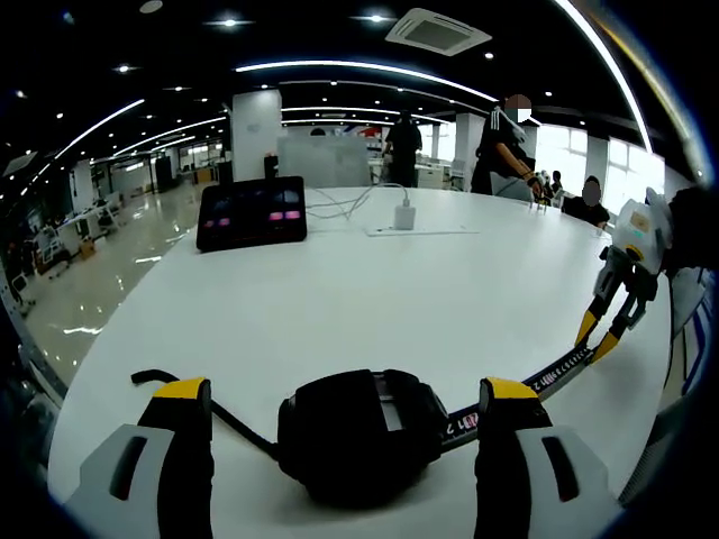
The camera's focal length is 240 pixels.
Q: Give me the depth of the spot at [438, 357]. I need it in cm. Just the number.
A: 21.4
Q: If you measured straight from the spot at [208, 290] to the spot at [454, 98] with a ruler, what would you get, in cm? Just the number.
A: 571.6
Q: What's the camera's distance to the spot at [254, 85], in cm? Just the number.
A: 322.6
Q: i need the depth for the spot at [205, 164]
I need it in cm. Just the number.
A: 433.5
Q: What is the depth value of the spot at [208, 290], in cm? Just the number.
A: 30.1
Q: Camera distance of the spot at [257, 337], in cm? Just the number.
A: 23.0
